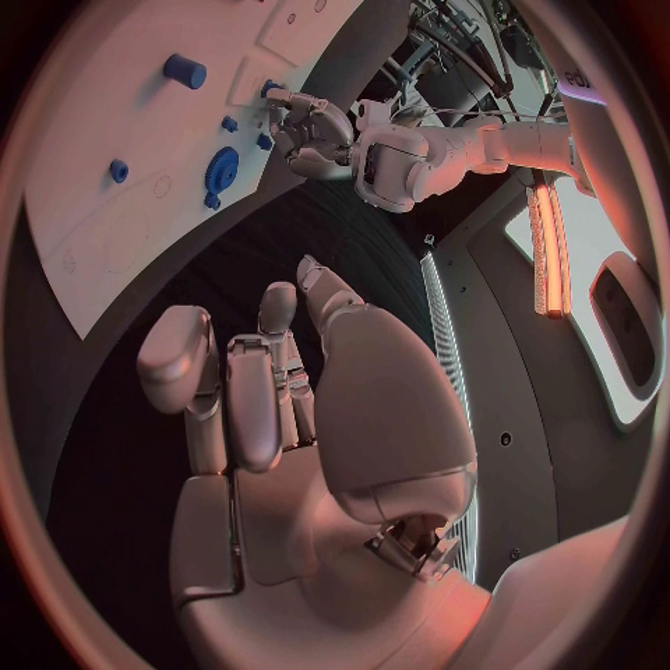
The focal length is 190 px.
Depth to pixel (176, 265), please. Approximately 26.8 centimeters
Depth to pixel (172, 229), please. Approximately 19.5 centimeters
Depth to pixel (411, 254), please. Approximately 269.5 centimeters
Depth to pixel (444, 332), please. Approximately 183.2 centimeters
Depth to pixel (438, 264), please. Approximately 241.3 centimeters
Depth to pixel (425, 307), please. Approximately 217.5 centimeters
